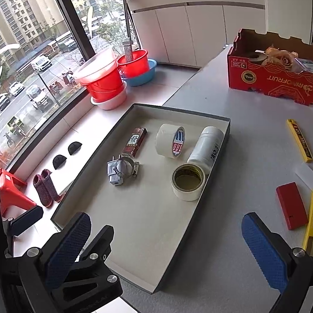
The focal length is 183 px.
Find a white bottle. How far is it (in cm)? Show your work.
Location: (206, 144)
Endpoints: (196, 143), (217, 154)
Size in the image = sqrt((217 - 196)**2 + (154 - 143)**2) = 24 px
Actual size ~ 3.5 cm
Depth = focal length * actual size / size in the image = 183 * 3.5 / 24 = 26.7 cm
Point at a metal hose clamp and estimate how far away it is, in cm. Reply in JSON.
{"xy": [128, 168], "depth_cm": 30.5}
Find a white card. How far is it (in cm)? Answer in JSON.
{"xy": [307, 176], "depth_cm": 22.5}
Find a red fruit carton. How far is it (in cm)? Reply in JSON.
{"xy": [287, 76], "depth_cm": 29.0}
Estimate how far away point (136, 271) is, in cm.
21.7
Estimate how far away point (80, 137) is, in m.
1.304
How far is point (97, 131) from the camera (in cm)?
128.6
